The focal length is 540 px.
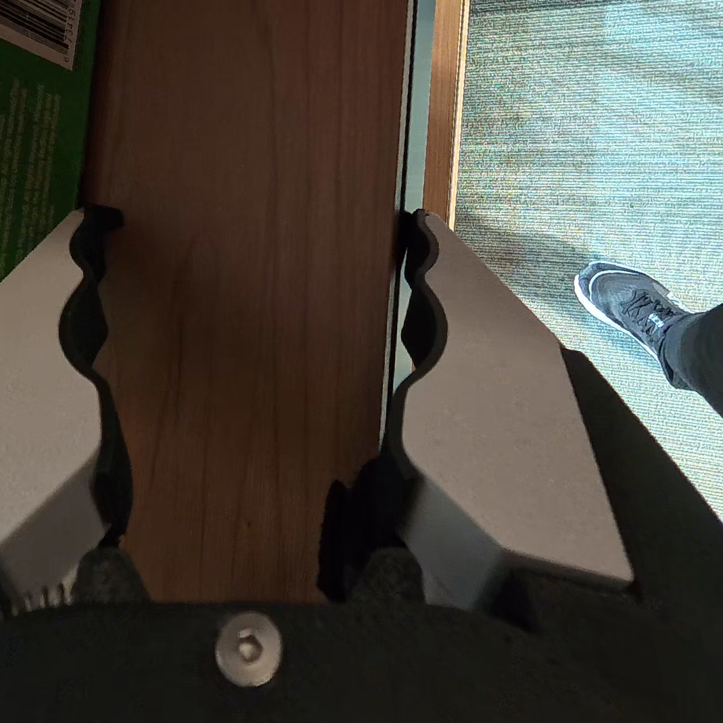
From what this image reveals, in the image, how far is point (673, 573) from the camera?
7.1 cm

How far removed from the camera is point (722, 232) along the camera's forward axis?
3.925 ft

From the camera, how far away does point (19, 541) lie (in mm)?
59

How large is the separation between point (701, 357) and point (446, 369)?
0.733 metres

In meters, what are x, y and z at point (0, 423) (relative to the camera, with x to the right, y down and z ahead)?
(-0.050, 0.009, 0.069)

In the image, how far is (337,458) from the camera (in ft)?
0.430

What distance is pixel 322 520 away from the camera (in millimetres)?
133

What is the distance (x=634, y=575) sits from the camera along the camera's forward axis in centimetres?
7.0

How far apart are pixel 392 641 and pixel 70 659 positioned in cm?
2.9

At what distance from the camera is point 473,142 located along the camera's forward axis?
4.045ft

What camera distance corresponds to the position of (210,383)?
0.134 metres

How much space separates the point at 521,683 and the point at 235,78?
127 millimetres

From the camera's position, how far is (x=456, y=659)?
0.184ft

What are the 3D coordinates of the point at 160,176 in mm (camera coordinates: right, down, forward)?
(-53, -49, 130)

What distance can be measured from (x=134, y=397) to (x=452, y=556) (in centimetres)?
9.6

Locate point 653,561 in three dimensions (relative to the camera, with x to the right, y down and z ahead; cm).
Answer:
(3.0, 2.0, 7.2)
